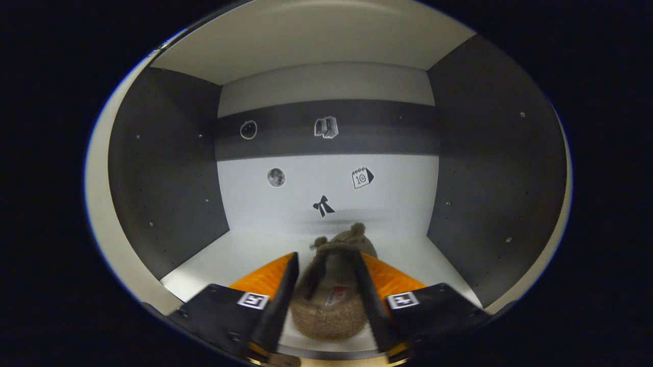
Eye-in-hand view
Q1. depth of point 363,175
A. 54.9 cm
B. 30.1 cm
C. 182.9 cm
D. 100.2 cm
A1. B.

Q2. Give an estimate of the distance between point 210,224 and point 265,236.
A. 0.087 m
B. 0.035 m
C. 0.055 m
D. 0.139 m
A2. D.

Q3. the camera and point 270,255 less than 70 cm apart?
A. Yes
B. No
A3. A.

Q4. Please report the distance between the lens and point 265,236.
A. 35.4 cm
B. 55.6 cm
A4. A.

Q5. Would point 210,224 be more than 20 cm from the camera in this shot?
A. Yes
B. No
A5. A.

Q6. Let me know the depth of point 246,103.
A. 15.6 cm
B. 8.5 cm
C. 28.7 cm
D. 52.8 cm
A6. C.

